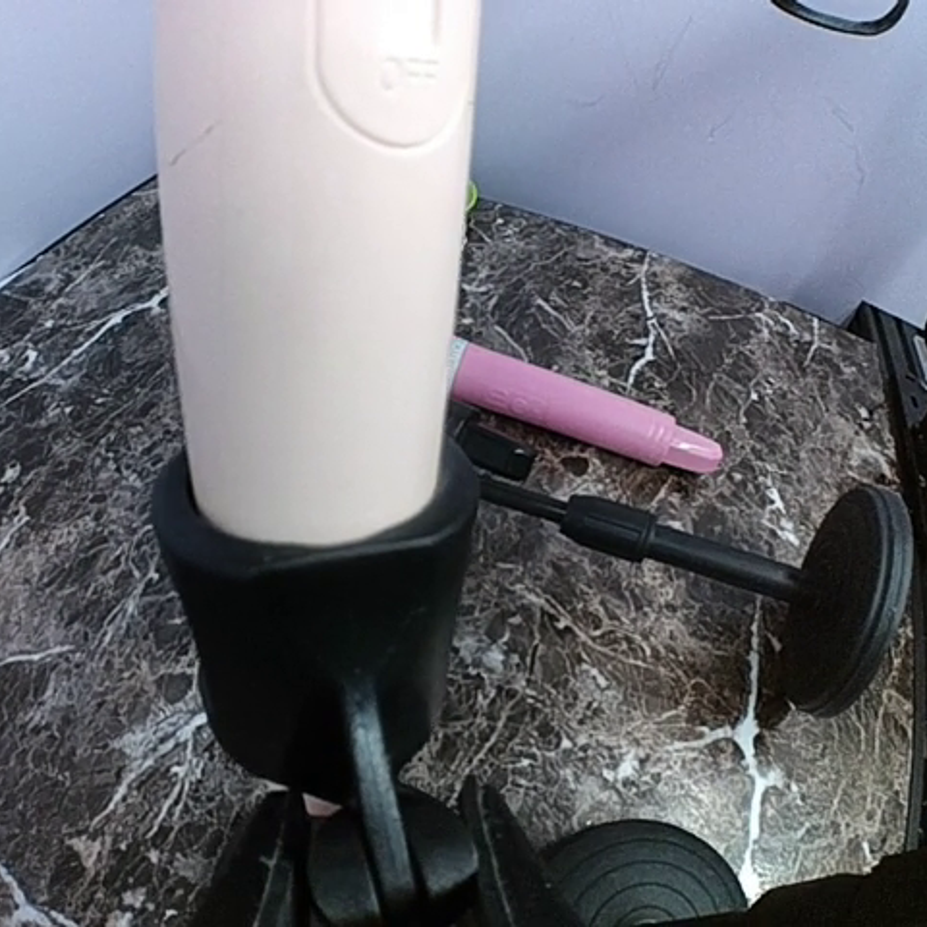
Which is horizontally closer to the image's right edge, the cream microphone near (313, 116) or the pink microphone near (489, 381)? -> the pink microphone
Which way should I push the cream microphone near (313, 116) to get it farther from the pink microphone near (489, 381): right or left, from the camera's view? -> left
